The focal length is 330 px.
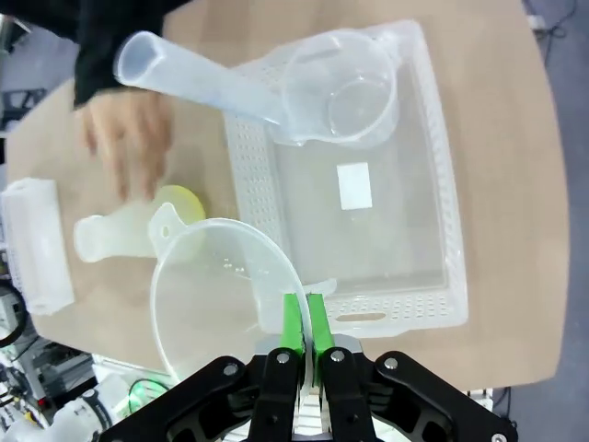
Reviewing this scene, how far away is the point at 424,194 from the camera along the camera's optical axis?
346mm

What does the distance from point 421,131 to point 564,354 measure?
52.60 inches

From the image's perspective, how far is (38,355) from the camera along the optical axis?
54.75 inches

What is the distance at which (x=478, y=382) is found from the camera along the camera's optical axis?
342 mm

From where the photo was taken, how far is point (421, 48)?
10.27 inches

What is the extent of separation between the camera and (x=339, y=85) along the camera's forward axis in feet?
1.187

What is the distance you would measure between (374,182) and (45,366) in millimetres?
2122

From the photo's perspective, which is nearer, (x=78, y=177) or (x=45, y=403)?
(x=78, y=177)

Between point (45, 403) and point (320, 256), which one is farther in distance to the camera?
point (45, 403)

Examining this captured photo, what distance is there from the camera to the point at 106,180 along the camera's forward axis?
1.696 ft

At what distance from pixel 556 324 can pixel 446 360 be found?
0.146 m

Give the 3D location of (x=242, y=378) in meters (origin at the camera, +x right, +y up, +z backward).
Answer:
(-0.017, -0.047, -0.095)

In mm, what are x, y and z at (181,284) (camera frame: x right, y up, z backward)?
(-62, -31, -172)

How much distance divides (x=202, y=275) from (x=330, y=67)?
0.264 m

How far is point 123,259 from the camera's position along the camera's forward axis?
523mm

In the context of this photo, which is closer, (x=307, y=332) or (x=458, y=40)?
(x=307, y=332)

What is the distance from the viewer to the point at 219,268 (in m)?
0.174
